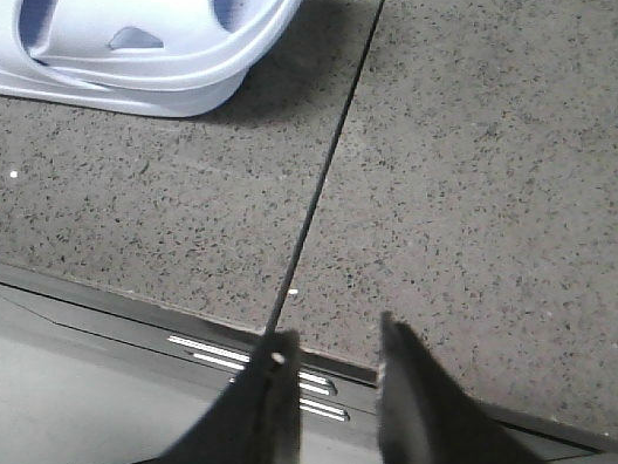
Prompt: Distance from pixel x=217, y=321 to pixel x=167, y=319?
A) 0.7cm
B) 4.8cm
C) 2.5cm
D) 1.3cm
Response: B

Prompt: 20cm: is pixel x=466, y=81 farther than that from the camera?
A) Yes
B) No
Response: A

Prompt: How far into the scene is pixel x=167, y=319, counting from the camera?
A) 33.1cm
B) 13.0cm
C) 20.8cm
D) 52.9cm
Response: A

Prompt: Is pixel x=498, y=380 less than 10cm out from the lens?
A) No
B) Yes
Response: A

Prompt: Depth to pixel x=79, y=38, please.
A) 13.6cm
B) 29.6cm
C) 64.2cm
Response: B

Prompt: Checking: how far is pixel x=466, y=81 from pixel x=498, y=380?
A) 30.4cm
B) 53.7cm
C) 17.2cm
D) 95.0cm
Response: C

